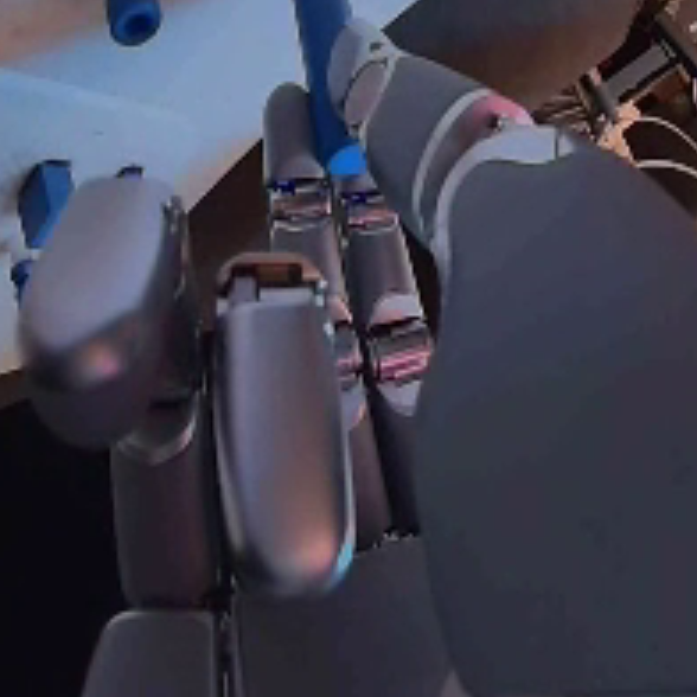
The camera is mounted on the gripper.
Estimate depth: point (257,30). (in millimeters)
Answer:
Around 161 mm.
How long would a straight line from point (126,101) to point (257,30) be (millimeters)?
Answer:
About 52 mm apart.
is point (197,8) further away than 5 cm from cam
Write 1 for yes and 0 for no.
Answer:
1
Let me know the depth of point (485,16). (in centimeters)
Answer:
25.5 cm, roughly.
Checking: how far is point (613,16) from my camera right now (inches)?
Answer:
Close to 14.8 in.
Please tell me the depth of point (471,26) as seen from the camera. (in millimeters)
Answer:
260 mm or so.
